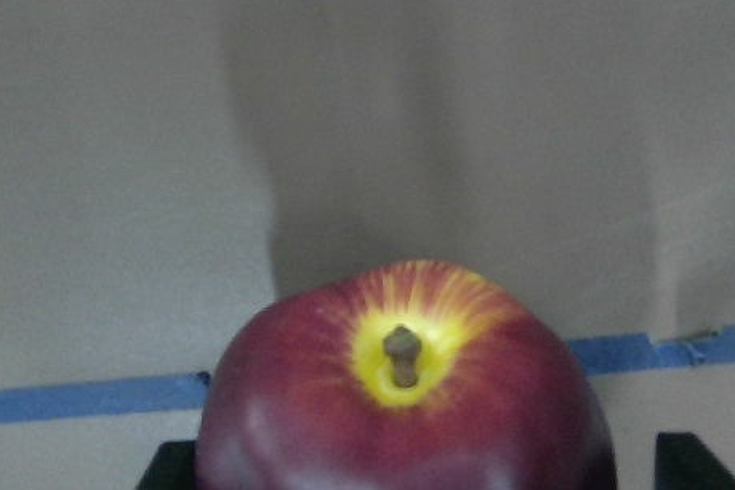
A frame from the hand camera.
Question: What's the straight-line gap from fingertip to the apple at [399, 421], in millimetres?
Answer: 42 mm.

